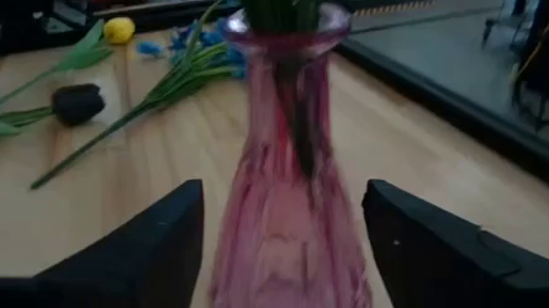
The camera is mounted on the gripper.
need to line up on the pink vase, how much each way 2 millimetres to the right / 9 millimetres down
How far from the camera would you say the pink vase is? 124 millimetres
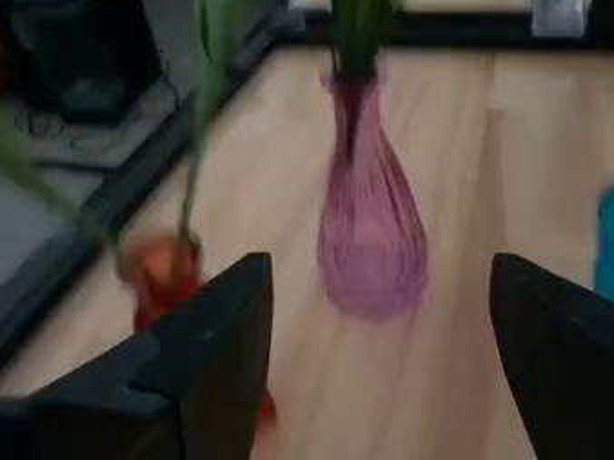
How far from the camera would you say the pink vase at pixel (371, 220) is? 329 millimetres
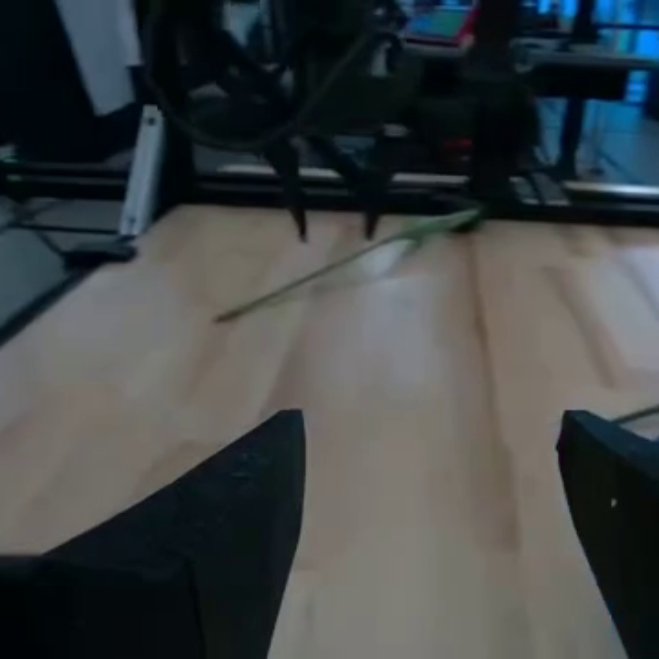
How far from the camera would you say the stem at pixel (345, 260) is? 539 millimetres
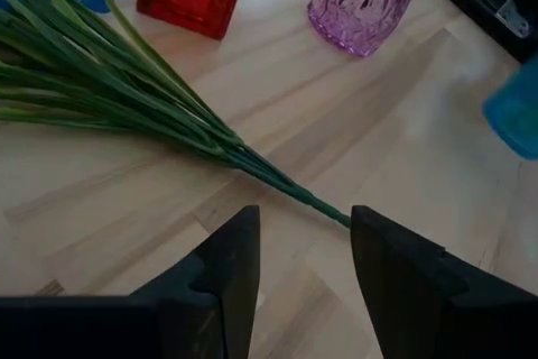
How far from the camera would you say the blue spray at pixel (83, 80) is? 144 millimetres
